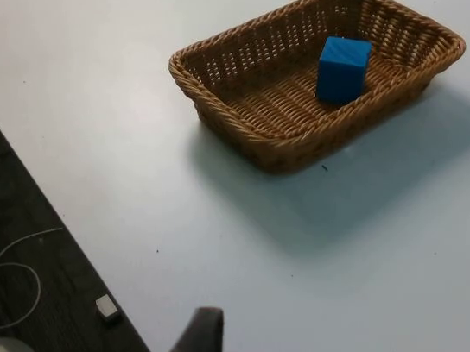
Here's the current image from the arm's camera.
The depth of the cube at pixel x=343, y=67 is 57 centimetres.
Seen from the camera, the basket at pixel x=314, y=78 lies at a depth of 64 centimetres.
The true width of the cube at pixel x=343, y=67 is 5 centimetres.
